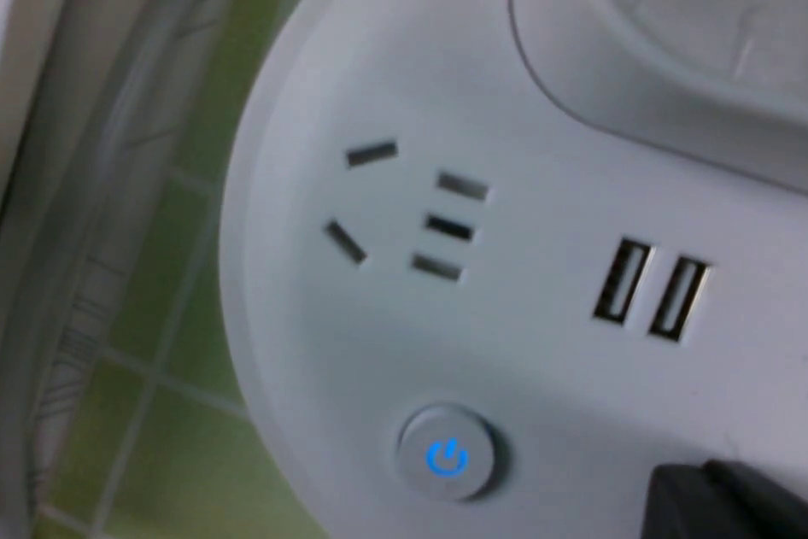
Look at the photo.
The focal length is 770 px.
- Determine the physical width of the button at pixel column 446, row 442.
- Somewhere near 0.6 inches.
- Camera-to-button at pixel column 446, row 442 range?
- Estimated at 4.7 inches.
